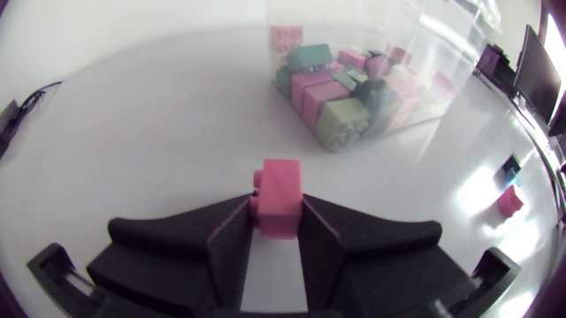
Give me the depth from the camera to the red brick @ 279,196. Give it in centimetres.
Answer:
The depth is 9.0 centimetres.
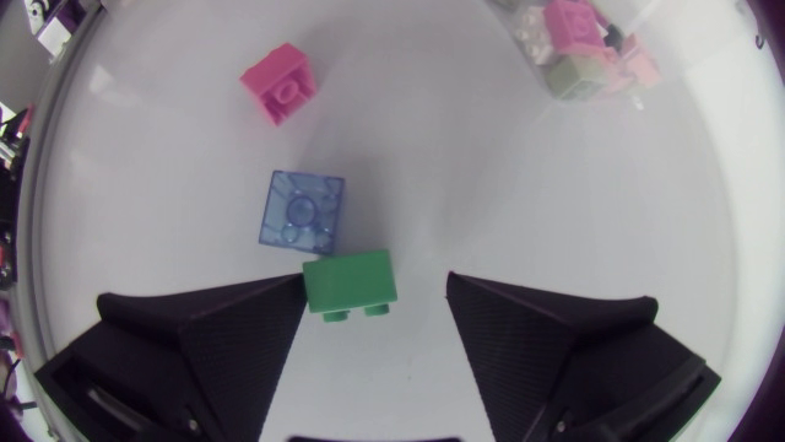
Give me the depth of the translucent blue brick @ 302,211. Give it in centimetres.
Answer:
The depth is 11.0 centimetres.
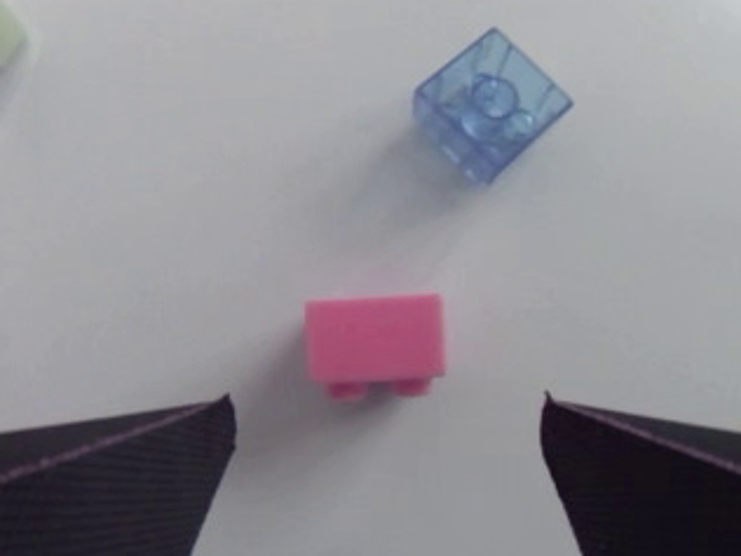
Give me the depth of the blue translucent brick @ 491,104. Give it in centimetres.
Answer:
The depth is 13.5 centimetres.
